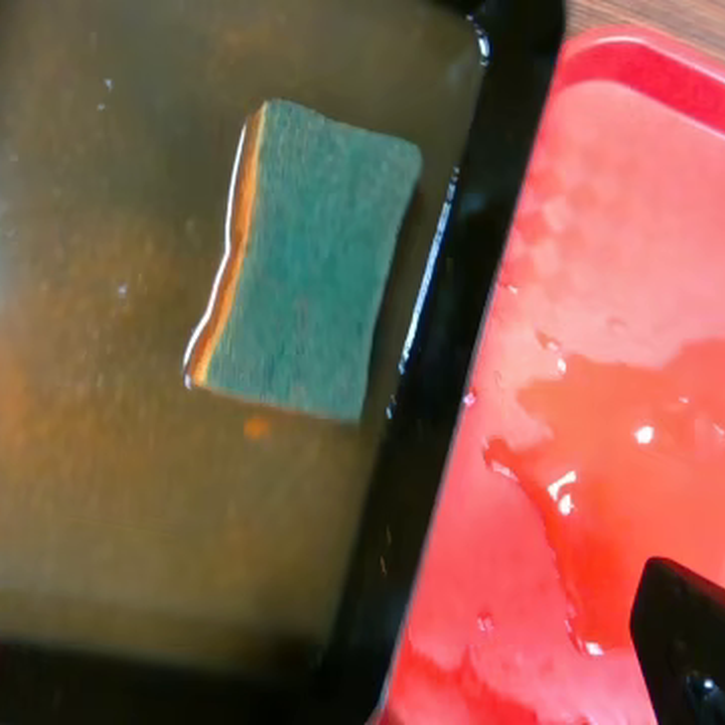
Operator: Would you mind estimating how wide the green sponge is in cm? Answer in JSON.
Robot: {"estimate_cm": 5.1}
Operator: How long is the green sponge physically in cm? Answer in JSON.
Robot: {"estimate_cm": 8.8}
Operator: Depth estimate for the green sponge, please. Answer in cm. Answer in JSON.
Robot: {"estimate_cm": 19.8}
